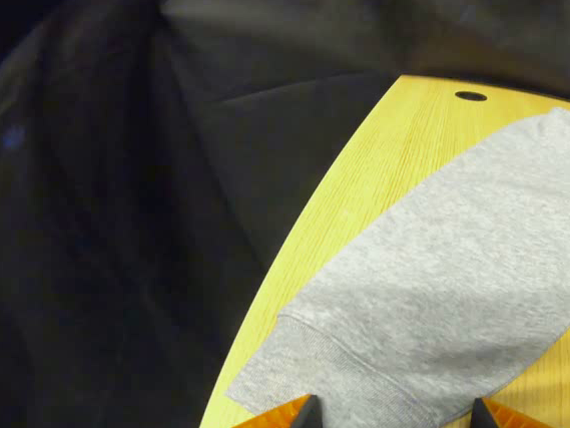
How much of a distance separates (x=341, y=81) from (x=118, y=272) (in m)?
0.51

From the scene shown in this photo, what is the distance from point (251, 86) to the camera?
53.8cm

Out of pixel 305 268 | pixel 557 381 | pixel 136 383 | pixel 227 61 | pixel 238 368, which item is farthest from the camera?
pixel 227 61

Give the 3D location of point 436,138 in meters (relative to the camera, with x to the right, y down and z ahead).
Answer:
(0.167, -0.107, 0.340)

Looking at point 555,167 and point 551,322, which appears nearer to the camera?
point 551,322

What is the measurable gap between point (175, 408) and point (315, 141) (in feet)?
2.07

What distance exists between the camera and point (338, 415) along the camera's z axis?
0.12 meters

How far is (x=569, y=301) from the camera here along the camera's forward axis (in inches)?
4.88

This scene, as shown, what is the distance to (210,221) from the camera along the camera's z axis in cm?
63.3

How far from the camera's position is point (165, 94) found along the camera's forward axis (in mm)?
489

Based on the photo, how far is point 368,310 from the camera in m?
0.16

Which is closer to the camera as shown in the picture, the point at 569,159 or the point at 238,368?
the point at 238,368

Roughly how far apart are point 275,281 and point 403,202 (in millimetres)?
115

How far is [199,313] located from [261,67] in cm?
51.7

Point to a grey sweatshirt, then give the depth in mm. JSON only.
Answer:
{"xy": [476, 281], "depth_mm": 156}

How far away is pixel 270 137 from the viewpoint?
0.60 meters

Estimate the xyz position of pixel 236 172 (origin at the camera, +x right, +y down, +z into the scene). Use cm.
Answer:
(-9.9, -9.4, 63.6)

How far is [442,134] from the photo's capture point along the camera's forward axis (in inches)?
13.61
